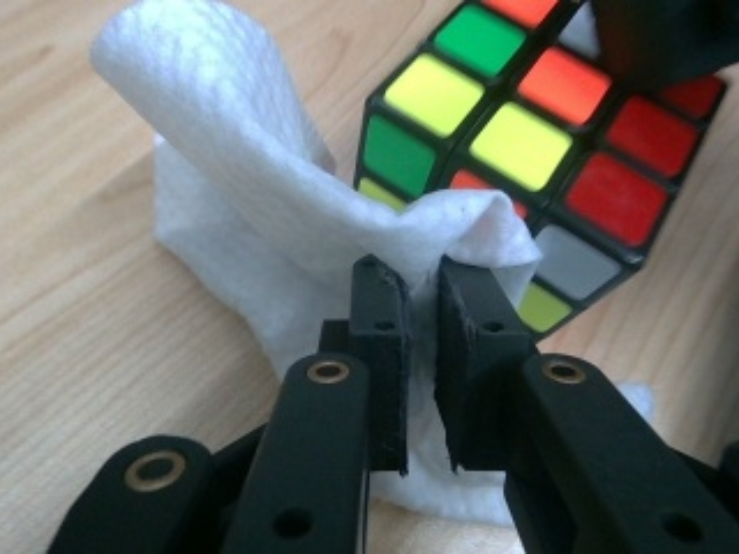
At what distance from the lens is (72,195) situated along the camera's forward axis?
5.43 inches

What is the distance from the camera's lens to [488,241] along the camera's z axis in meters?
0.082

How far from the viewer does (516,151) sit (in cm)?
8.7

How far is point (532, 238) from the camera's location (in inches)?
3.32

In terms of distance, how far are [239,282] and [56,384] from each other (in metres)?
0.048

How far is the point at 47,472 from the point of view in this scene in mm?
109

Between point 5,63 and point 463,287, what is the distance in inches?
6.43

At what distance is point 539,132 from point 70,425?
118 mm

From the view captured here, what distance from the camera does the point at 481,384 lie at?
6.5 centimetres

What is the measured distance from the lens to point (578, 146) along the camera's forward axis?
90 mm

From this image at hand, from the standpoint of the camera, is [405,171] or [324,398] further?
[405,171]

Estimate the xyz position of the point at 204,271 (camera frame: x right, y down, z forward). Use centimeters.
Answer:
(-4.2, -0.1, 12.8)

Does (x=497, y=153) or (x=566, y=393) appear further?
(x=497, y=153)

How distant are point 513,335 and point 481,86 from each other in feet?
0.173

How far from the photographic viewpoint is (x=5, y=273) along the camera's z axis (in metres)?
0.127

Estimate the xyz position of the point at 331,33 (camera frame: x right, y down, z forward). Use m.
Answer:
(-0.013, -0.085, 0.175)

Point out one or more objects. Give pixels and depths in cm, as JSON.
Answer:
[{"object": "cube", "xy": [525, 137], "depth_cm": 8.9}]

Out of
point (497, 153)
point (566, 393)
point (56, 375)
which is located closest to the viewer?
point (566, 393)
